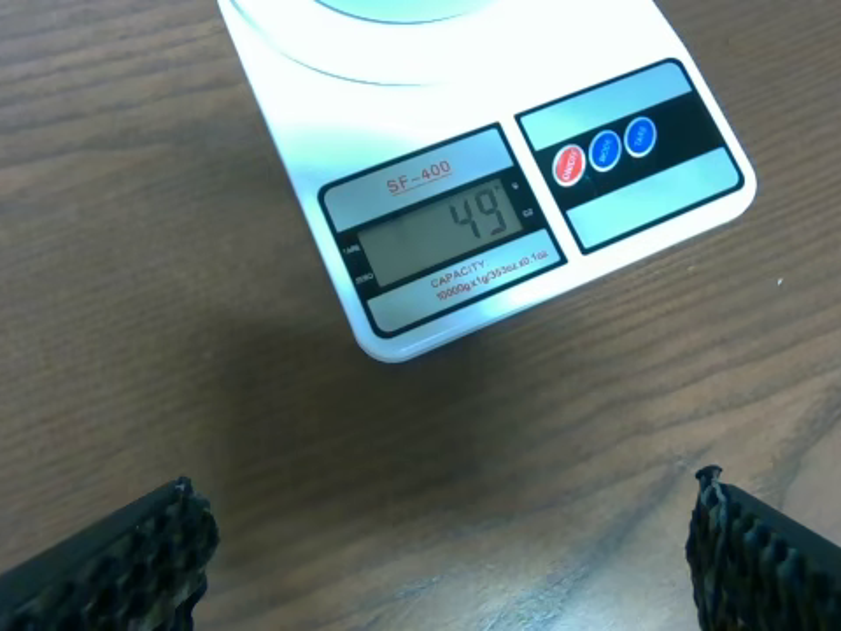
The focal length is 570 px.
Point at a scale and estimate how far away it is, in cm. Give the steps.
Pixel: (508, 148)
Edge pixels: (293, 188), (672, 30)
Apparent size = √((672 − 293)² + (188 − 30)²) = 411 px
Physical size ≈ 15.2 cm
Distance = focal length × physical size ÷ apparent size = 570 × 15.2 ÷ 411 = 21.1 cm
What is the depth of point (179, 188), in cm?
21.0
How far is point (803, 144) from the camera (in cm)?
22.6
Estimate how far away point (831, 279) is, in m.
0.21
